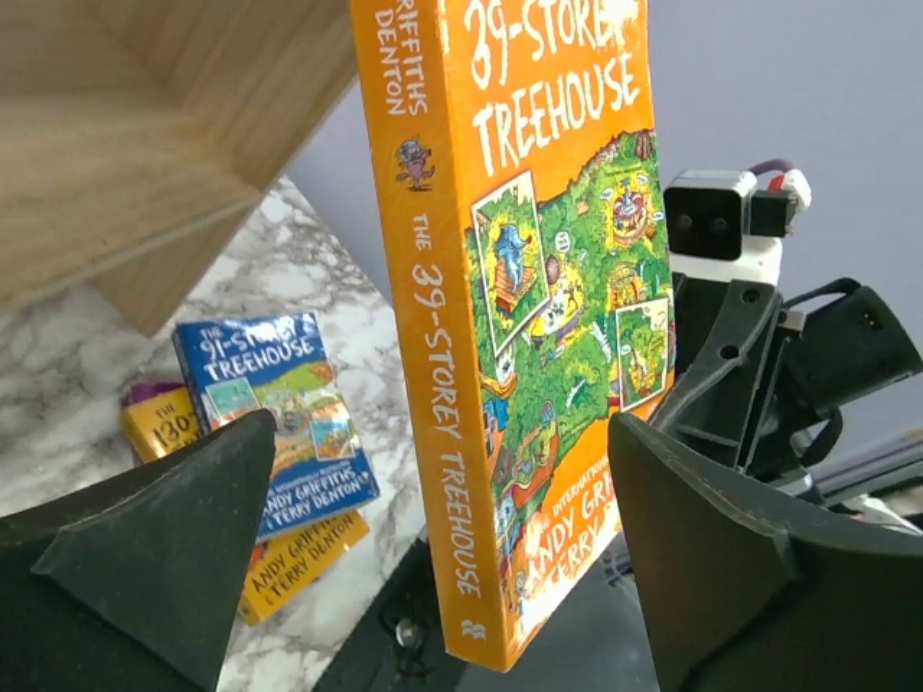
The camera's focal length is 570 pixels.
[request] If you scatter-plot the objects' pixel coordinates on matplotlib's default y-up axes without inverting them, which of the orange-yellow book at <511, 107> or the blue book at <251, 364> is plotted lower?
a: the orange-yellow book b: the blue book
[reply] a
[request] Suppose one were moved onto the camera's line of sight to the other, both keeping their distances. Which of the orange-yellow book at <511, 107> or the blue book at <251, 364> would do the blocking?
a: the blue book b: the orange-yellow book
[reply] b
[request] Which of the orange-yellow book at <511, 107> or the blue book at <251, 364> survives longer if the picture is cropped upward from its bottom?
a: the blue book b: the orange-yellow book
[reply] b
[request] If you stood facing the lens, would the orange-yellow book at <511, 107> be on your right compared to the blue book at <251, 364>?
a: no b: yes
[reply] a
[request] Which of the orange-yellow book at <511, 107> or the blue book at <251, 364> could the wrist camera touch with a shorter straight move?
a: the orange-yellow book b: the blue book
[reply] a
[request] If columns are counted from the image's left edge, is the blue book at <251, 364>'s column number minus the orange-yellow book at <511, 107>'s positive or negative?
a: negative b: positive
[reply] a
